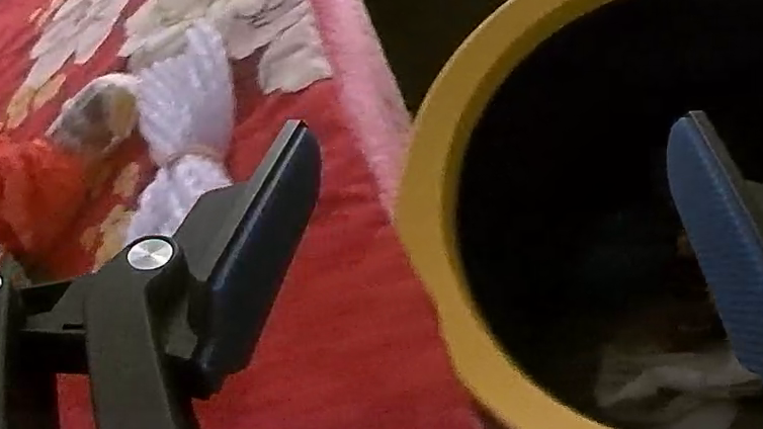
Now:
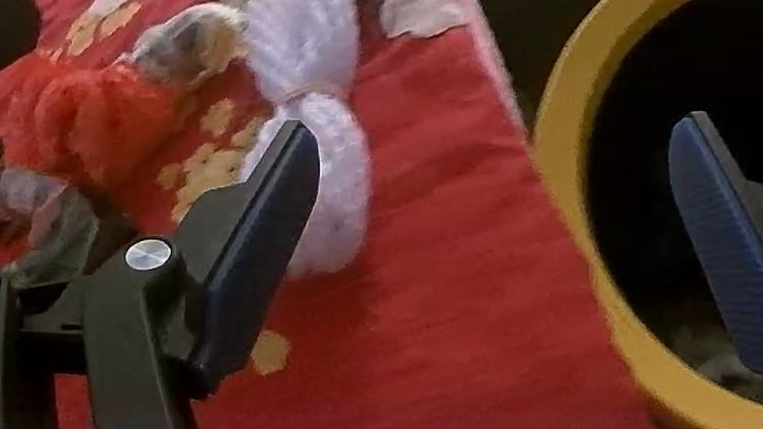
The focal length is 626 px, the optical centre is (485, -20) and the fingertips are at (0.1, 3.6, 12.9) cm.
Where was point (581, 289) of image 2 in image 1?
[419, 327]
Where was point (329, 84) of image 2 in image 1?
[202, 146]
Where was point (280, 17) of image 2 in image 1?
[168, 84]
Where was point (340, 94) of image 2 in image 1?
[214, 154]
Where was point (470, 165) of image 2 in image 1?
[324, 213]
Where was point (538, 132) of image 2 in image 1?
[404, 168]
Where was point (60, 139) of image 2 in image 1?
out of view
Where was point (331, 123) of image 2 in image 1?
[199, 183]
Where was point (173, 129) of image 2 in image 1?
[90, 193]
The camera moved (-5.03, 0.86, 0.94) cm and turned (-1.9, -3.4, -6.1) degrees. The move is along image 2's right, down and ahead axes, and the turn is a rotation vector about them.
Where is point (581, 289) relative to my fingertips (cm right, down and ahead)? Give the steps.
In image 1: (419, 327)
Lens distortion: too large to triangulate
Estimated depth ≈ 16.9 cm
Right of the camera ≈ 2.9 cm
Down from the camera ≈ 9.3 cm
Offset = (right, down, depth) - fingertips = (2.9, 9.3, 16.9) - (0.1, 3.6, 12.9) = (2.8, 5.7, 4.0) cm
Would the fingertips close on that exact spot? no
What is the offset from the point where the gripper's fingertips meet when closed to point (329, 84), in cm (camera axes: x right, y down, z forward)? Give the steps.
In image 1: (202, 146)
Lens distortion: too large to triangulate
Estimated depth ≈ 24.0 cm
Right of the camera ≈ -6.2 cm
Down from the camera ≈ 4.1 cm
Offset = (right, down, depth) - fingertips = (-6.2, 4.1, 24.0) - (0.1, 3.6, 12.9) = (-6.3, 0.5, 11.1) cm
Would the fingertips close on that exact spot? no
